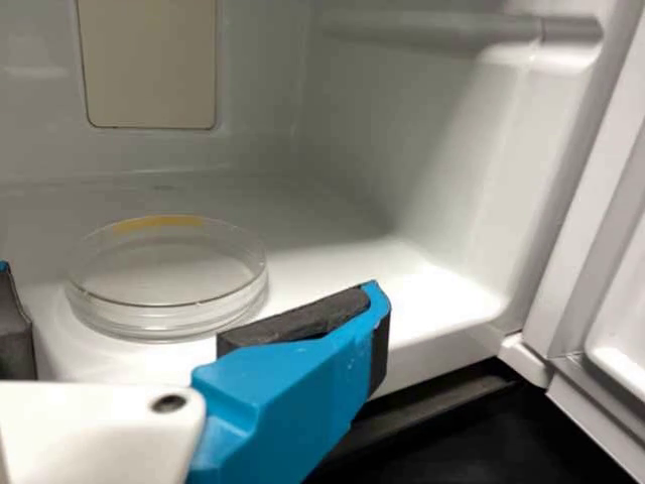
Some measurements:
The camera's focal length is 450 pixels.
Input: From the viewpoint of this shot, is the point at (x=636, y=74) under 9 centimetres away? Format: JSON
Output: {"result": false}
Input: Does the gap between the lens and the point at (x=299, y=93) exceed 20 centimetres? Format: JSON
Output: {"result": true}
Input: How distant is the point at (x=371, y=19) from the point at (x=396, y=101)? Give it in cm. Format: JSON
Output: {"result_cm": 6.8}
